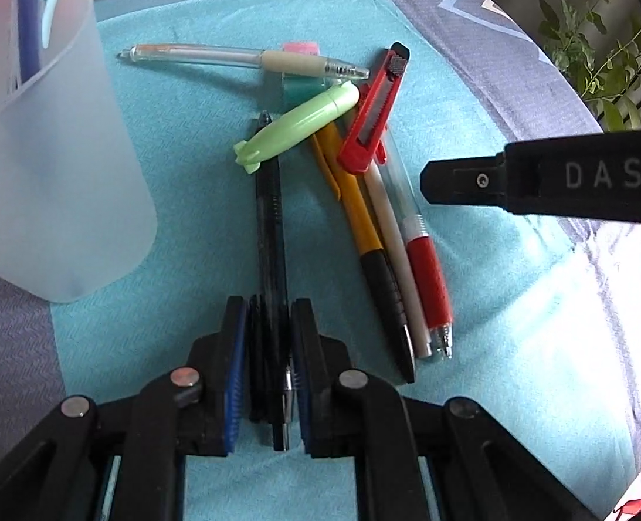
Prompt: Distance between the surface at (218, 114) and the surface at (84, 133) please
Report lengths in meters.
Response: roughly 0.104 meters

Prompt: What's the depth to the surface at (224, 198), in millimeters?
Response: roughly 142 millimeters

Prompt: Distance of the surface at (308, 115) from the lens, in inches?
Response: roughly 5.5 inches

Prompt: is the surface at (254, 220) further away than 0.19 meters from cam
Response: no

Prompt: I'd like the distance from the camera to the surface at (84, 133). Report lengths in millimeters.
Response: roughly 62 millimeters

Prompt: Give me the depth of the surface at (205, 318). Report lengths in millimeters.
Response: roughly 125 millimeters

